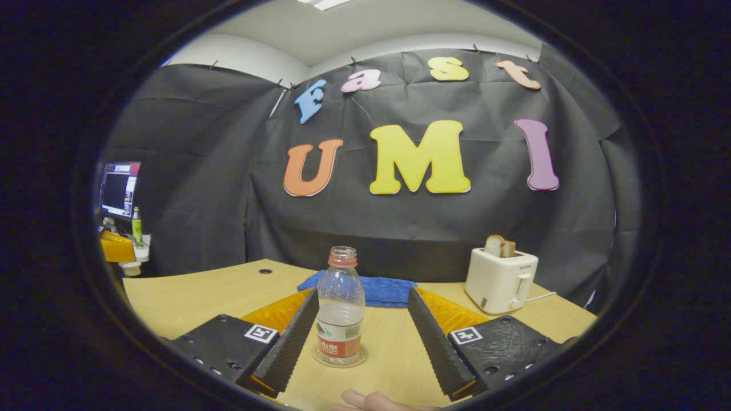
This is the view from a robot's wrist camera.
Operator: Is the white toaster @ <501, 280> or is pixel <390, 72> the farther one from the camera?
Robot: pixel <390, 72>
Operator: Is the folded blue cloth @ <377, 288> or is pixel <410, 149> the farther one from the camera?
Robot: pixel <410, 149>
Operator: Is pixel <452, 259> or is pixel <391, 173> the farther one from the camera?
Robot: pixel <391, 173>
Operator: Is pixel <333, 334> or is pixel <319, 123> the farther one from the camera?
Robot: pixel <319, 123>
